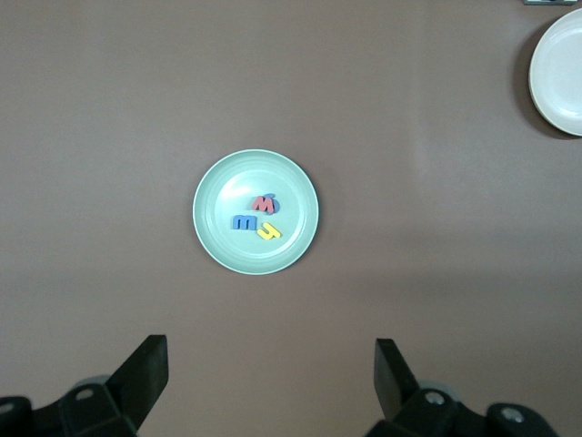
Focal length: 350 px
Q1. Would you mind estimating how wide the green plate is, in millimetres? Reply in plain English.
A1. About 199 mm across.

